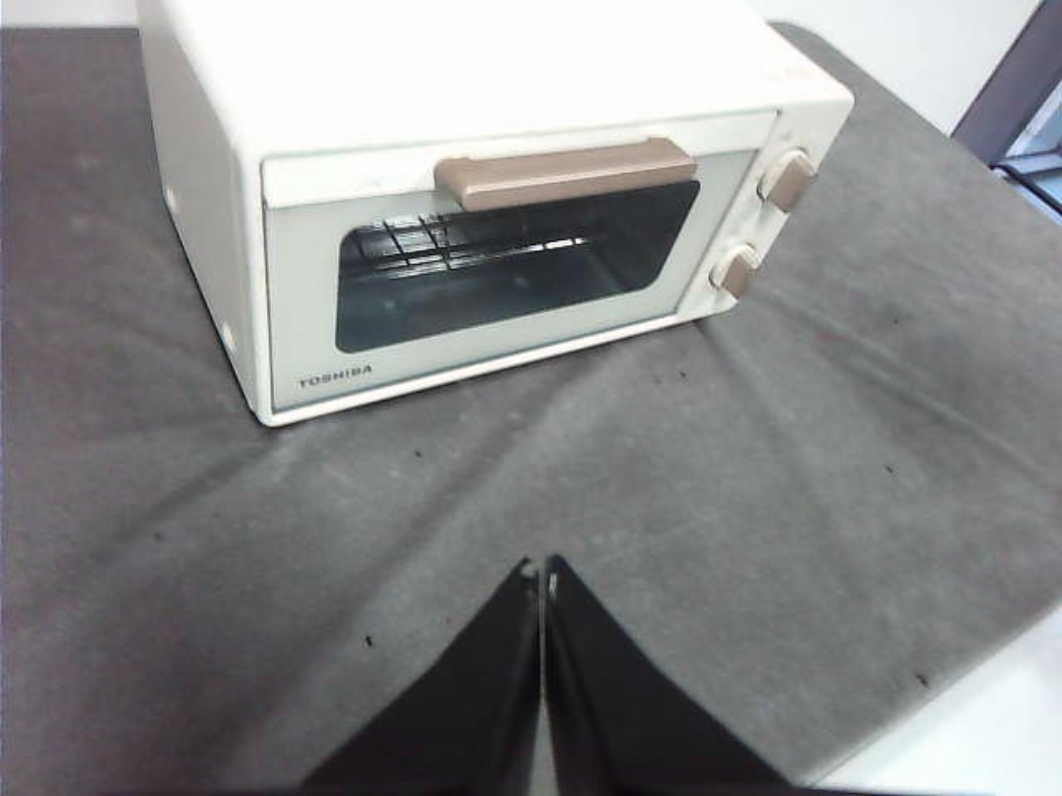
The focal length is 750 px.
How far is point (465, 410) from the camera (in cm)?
48.8
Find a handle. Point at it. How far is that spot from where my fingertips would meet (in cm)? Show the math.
Where the fingertips would meet: pixel (549, 579), depth: about 12.3 cm
Handle: pixel (492, 183), depth: about 33.2 cm
Forward = object depth - fingertip depth = 33.2 - 12.3 = 20.9 cm
Right of the fingertips: about -2.4 cm
Down from the fingertips: about -12.5 cm
Distance = sqrt(forward^2 + right^2 + down^2) = sqrt(20.9^2 + (-2.4)^2 + (-12.5)^2) = 24.5 cm
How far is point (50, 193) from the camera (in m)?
0.518
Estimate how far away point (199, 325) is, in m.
0.477
